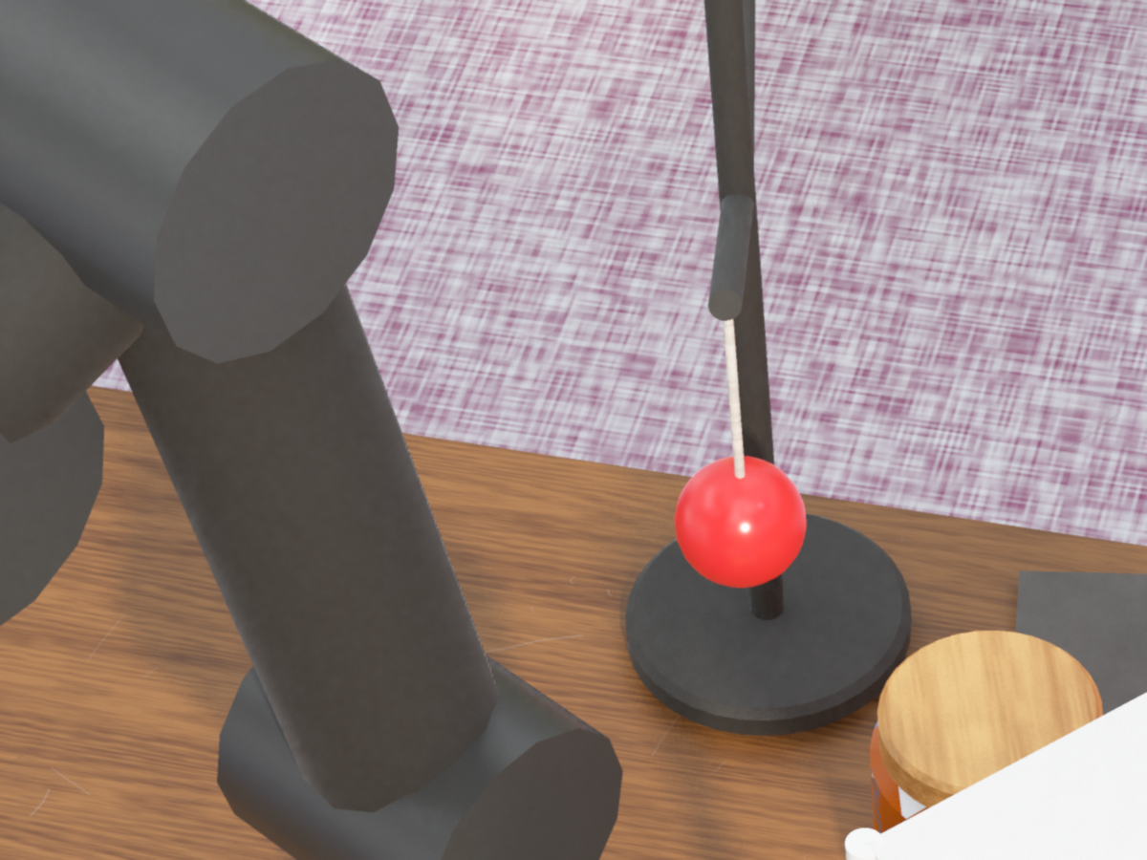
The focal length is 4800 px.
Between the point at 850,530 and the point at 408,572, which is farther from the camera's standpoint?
the point at 850,530

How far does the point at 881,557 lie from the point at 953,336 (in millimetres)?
1148

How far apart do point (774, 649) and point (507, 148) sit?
1345 mm

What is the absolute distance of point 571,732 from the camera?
4.630 feet

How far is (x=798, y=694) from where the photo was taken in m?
1.68

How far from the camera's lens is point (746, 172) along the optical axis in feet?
5.11

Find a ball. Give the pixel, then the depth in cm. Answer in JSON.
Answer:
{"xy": [740, 523], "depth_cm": 153.9}

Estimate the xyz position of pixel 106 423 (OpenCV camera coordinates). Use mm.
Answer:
(-177, -2, 1823)

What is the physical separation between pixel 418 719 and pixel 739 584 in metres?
0.20

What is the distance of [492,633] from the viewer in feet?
5.68

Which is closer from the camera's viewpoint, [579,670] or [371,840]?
[371,840]

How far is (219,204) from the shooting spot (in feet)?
3.85

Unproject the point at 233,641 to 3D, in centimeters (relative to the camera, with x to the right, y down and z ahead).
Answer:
(-12.3, 7.7, 173.8)

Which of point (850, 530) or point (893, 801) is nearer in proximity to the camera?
point (893, 801)

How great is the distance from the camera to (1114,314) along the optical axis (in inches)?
112.71

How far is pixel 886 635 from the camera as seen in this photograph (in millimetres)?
1696

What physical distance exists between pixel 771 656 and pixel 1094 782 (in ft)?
1.45

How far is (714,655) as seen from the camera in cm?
169.6
